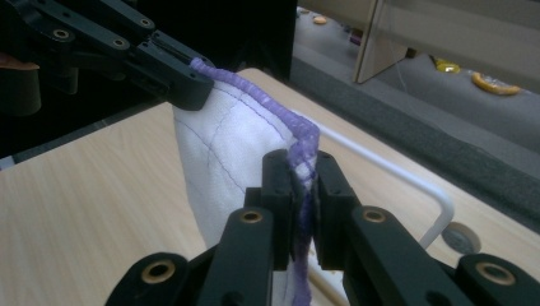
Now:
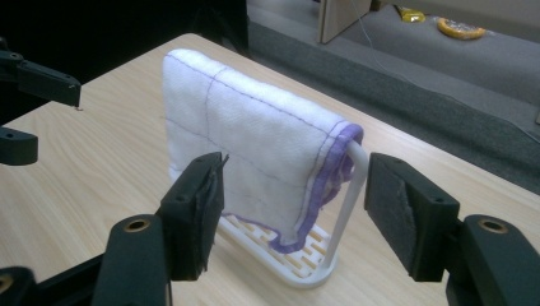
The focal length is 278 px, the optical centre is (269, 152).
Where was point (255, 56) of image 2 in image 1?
[294, 87]
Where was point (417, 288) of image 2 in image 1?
out of view
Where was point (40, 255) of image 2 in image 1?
[127, 249]
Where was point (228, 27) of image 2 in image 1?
[272, 59]
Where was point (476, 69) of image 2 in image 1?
[510, 125]
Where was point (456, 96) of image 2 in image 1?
[488, 149]
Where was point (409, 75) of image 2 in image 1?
[441, 123]
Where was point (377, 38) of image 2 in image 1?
[411, 84]
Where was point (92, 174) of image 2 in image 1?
[170, 184]
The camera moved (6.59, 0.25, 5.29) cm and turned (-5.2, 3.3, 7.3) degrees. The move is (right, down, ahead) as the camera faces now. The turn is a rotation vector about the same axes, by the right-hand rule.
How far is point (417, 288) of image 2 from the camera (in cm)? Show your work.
Same point in image 1: out of view, so can't triangulate
Depth by eye ≈ 27.0 cm
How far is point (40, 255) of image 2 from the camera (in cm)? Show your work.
Same point in image 1: (127, 249)
Lens distortion: small
Corrected for the turn = (127, 249) rotated by (5.2, -3.3, -7.3) degrees = (123, 242)
Shift in x = 123 - 40 = 83 px
Pixels from centre = 123 - 269 = -146 px
Depth = (focal length × move right - pixels from centre × move ahead) / shift = (278 × 6.59 - (-146) × 5.29) / 83 = (1832.02 - (-772.34)) / 83 = 2604.36 / 83 = 31.4 cm
